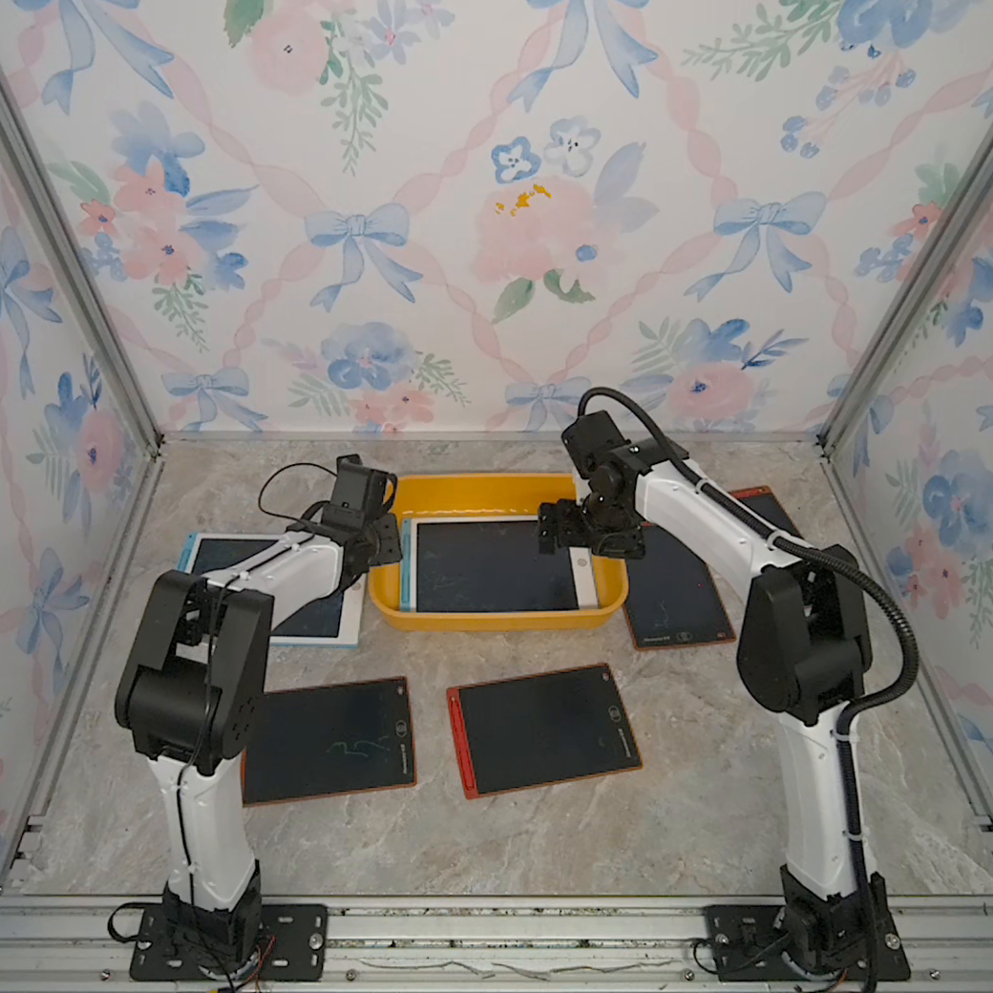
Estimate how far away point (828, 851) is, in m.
0.64
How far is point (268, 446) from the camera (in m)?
1.22
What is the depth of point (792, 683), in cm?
58.0
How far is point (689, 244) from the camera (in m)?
1.00
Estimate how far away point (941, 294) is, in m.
1.00
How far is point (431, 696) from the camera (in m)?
0.94
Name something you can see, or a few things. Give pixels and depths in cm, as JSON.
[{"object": "aluminium mounting rail", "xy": [381, 947], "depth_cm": 76.9}]
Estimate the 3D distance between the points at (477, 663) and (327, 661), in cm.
20.5
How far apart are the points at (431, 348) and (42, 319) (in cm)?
54.6
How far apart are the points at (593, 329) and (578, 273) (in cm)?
10.5
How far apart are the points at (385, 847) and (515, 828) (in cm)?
15.2
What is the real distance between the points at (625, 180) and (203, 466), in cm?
78.1
